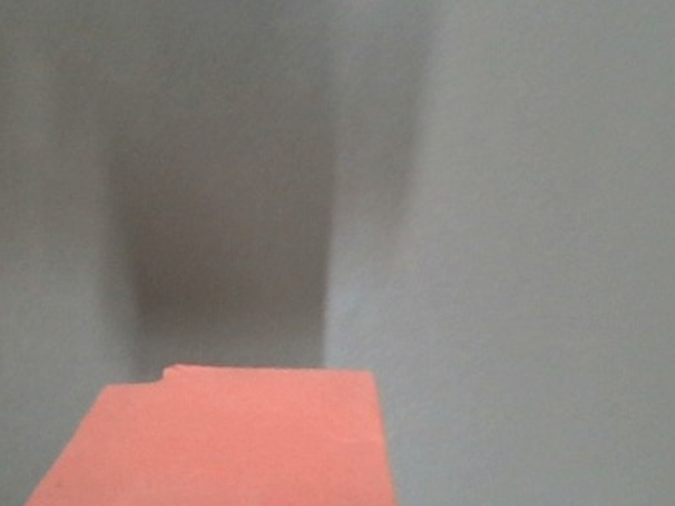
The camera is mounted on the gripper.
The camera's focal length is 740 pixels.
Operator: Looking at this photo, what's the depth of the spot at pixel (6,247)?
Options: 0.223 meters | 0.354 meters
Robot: 0.223 meters
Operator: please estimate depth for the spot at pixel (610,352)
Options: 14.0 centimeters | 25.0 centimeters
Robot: 25.0 centimeters
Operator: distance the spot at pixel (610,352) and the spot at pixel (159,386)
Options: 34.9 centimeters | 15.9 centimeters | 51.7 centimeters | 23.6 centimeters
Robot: 15.9 centimeters
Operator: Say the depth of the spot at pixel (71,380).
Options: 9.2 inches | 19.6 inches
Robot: 9.2 inches
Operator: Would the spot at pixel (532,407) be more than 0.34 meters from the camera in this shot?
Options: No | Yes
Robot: No
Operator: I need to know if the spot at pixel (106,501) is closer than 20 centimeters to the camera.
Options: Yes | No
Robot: Yes
